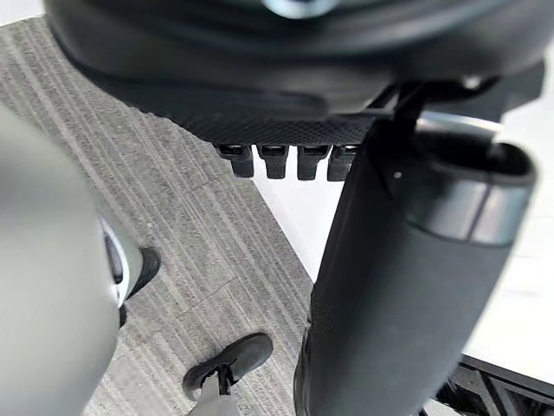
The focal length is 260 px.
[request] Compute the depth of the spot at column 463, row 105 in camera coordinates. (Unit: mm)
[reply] about 46 millimetres
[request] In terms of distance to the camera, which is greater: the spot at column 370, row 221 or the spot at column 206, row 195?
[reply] the spot at column 206, row 195
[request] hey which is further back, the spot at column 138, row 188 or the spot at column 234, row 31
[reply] the spot at column 138, row 188
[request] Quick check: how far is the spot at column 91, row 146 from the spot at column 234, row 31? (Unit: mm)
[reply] about 607 millimetres
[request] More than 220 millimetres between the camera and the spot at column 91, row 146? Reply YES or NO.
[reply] YES
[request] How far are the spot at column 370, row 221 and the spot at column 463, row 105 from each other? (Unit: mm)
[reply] about 27 millimetres
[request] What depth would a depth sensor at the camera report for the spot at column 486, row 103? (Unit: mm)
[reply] about 46 millimetres
